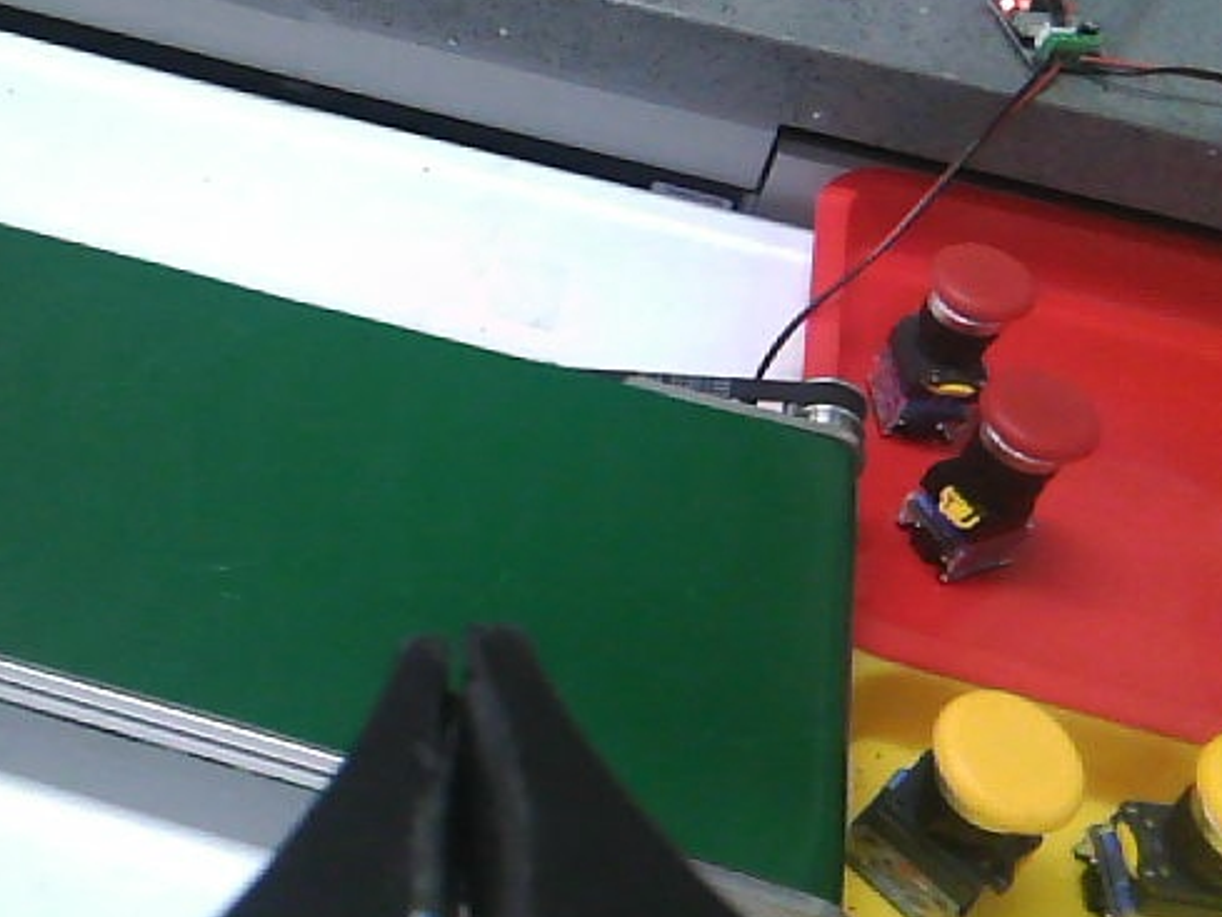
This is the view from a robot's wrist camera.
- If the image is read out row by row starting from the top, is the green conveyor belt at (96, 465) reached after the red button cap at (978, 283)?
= yes
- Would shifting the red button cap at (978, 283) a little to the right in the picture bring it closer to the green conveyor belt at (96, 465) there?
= no
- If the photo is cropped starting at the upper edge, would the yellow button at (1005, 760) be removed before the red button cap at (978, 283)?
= no
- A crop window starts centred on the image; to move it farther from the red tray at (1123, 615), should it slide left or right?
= left
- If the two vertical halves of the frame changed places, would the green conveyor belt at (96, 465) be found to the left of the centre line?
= no
